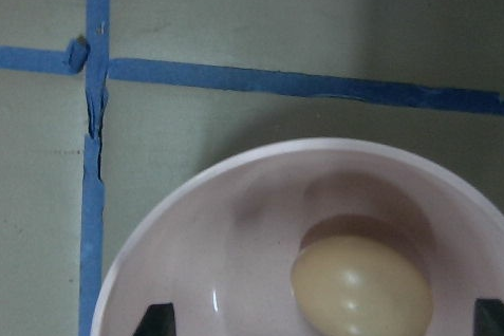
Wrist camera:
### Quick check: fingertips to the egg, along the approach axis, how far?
Something like 30 millimeters.

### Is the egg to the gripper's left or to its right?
Right!

